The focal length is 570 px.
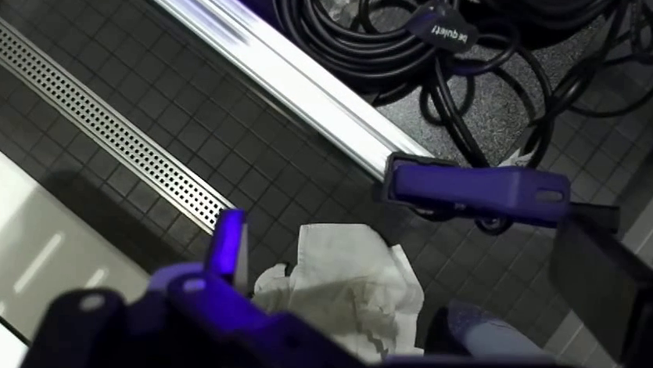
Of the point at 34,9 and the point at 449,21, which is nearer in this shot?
the point at 449,21

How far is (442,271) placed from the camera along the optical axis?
114.6 cm

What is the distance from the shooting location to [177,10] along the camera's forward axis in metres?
0.312

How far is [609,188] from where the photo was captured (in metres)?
1.191

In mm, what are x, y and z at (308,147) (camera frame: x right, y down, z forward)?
(-36, -72, 1134)

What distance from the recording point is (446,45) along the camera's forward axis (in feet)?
1.021

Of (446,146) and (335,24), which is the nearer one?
(335,24)

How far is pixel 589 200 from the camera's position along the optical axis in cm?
118.7

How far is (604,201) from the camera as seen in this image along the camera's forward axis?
1.188 m

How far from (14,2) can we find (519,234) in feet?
3.601

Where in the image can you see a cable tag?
[443, 27]

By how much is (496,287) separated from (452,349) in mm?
149

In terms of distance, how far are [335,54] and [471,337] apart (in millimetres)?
663

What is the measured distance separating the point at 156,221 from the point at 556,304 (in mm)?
802

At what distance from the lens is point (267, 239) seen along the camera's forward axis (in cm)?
111.5

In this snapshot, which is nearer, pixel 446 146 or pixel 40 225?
pixel 446 146

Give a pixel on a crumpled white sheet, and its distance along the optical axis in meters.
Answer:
(352, 282), 1.095 meters

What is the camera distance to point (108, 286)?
3.535 ft

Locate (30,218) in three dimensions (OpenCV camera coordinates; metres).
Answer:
(-0.566, 0.067, 1.074)
